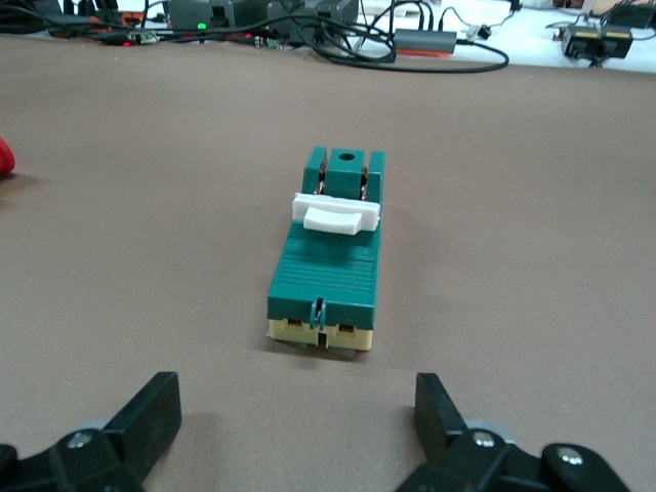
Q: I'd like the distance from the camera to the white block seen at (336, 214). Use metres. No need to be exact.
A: Approx. 0.17 m.
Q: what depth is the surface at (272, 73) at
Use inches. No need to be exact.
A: Approx. 20 in.
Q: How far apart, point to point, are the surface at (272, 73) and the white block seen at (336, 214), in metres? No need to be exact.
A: Approx. 0.40 m.
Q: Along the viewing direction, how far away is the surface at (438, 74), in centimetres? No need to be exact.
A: Approx. 51 cm.
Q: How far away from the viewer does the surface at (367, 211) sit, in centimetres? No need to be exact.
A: Approx. 17 cm.
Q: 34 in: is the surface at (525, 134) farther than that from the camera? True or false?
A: False.
